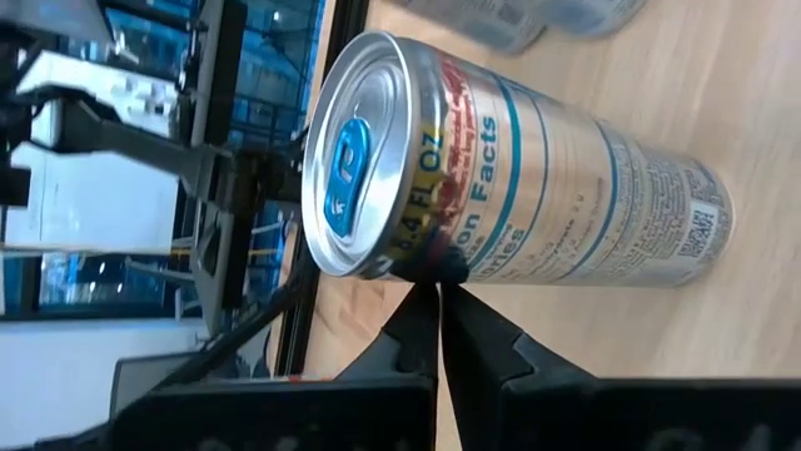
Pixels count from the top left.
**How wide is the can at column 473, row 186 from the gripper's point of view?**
53 millimeters

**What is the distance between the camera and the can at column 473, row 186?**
89 millimeters

